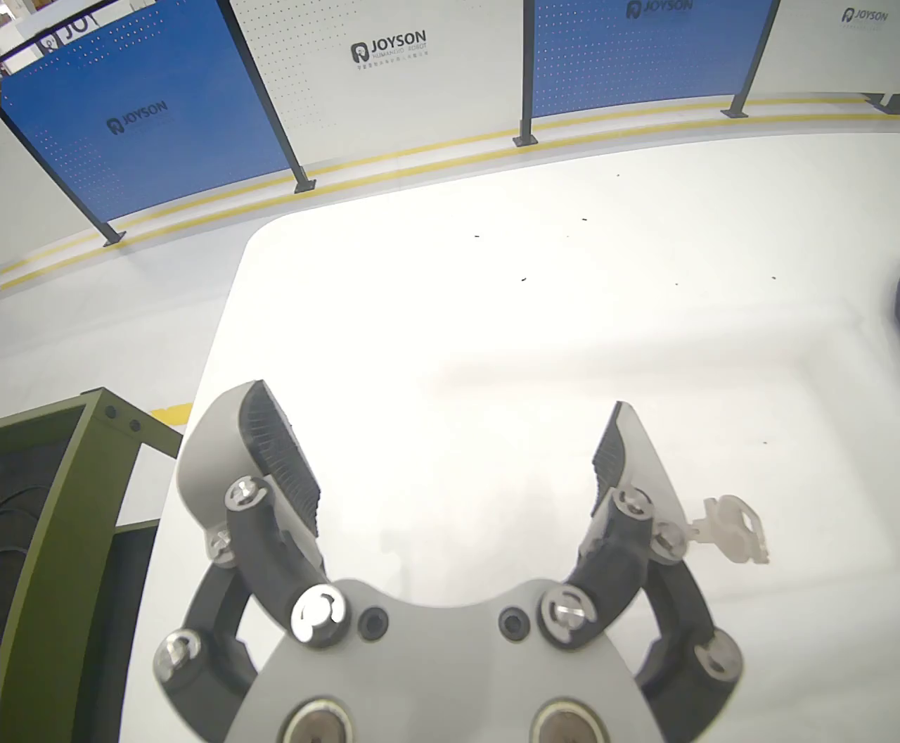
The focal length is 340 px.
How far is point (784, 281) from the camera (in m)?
0.24
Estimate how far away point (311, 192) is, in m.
2.16
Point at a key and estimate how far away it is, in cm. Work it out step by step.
Location: (730, 529)
Edge pixels: (705, 514), (766, 546)
Size in pixels = √((766 − 705)² + (546 − 514)²) = 69 px
Physical size ≈ 2.8 cm
Depth = focal length × physical size / size in pixels = 340 × 2.8 / 69 = 13.8 cm
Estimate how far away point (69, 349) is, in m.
1.70
